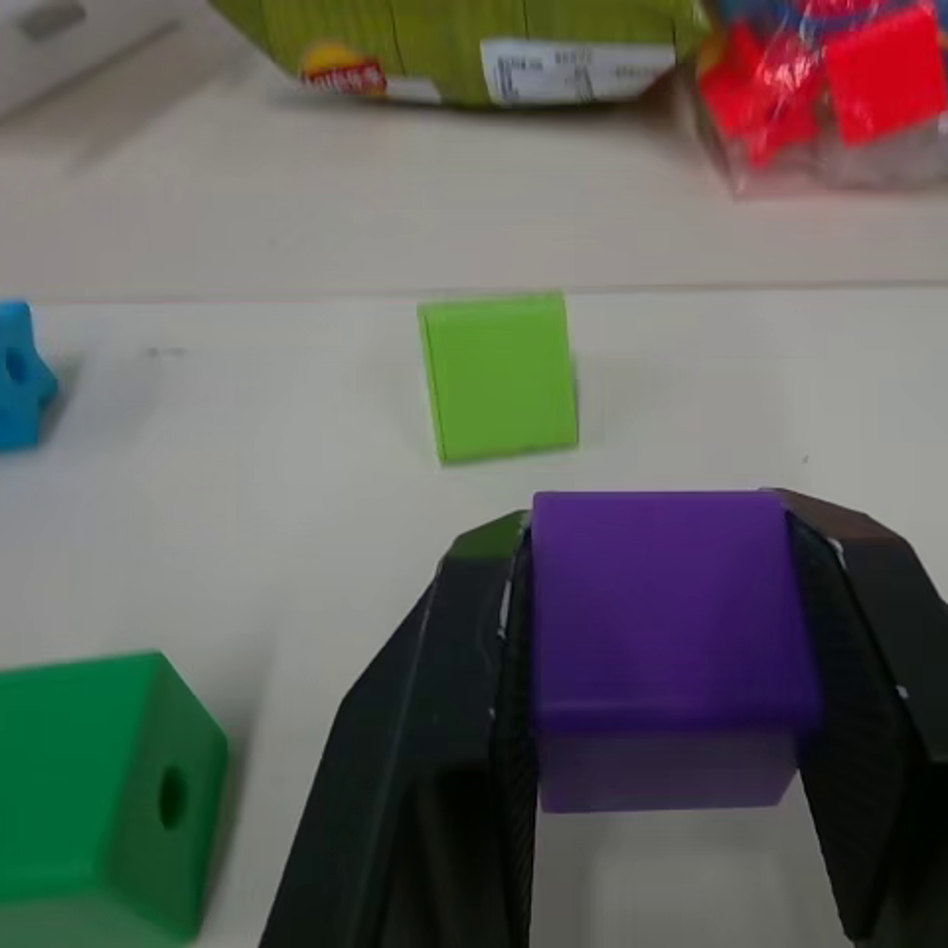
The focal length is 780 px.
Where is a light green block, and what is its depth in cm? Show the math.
Location: (500, 370)
Opposite edges: (490, 298), (511, 455)
Apparent span = sqrt((511 - 490)^2 + (455 - 298)^2) = 158 px
Actual span ≈ 3.2 cm
Distance = focal length * actual span / apparent span = 780 * 3.2 / 158 = 15.8 cm
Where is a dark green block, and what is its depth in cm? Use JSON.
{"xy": [66, 792], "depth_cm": 8.2}
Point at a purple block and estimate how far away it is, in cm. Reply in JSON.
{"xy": [666, 634], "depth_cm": 7.6}
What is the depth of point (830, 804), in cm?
7.2
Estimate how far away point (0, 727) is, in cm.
8.7
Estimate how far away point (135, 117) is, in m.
0.30
